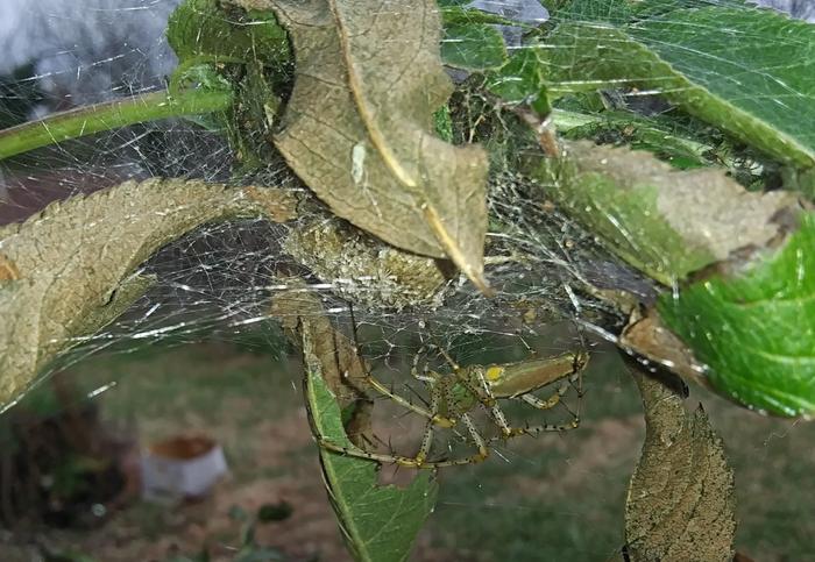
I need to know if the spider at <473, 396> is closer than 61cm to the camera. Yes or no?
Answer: yes
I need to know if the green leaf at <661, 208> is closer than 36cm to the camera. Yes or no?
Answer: yes
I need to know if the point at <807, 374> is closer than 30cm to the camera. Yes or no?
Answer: yes
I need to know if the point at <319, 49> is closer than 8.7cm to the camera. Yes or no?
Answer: no
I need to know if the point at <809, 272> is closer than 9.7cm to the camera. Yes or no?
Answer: no
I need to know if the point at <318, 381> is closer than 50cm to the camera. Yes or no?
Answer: yes
